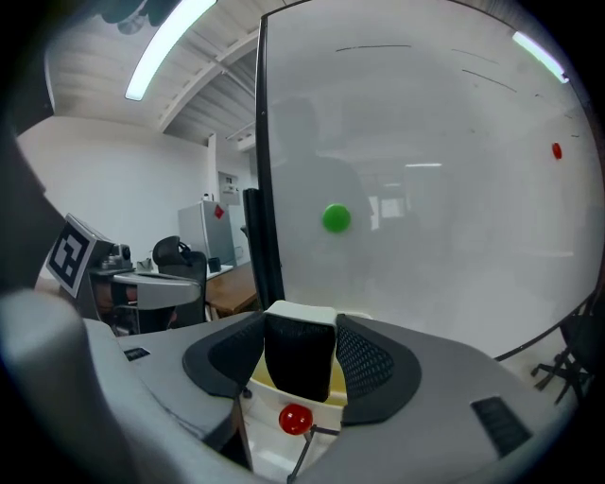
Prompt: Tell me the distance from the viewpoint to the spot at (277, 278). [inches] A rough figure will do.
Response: Somewhere near 8 in.

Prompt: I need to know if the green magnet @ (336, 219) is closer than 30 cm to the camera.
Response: Yes

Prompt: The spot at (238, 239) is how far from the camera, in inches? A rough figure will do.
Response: 125 in, roughly.

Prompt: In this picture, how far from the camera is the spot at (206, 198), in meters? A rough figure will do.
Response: Roughly 2.10 m.

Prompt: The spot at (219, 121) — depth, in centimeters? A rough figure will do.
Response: About 218 cm from the camera.

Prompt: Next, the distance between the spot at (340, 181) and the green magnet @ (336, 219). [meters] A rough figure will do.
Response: It's about 0.05 m.

